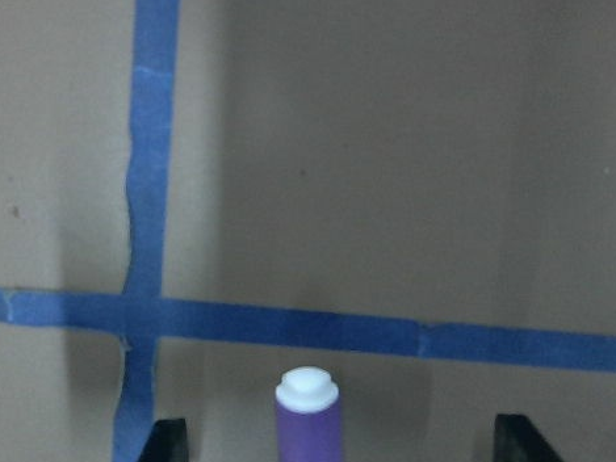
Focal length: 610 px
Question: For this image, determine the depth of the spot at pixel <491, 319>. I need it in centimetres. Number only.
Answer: 15.6

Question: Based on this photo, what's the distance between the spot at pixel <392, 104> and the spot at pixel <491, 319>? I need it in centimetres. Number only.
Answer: 6.0

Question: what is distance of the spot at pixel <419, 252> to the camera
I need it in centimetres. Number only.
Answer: 15.2

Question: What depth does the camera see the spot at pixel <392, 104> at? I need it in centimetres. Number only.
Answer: 14.5

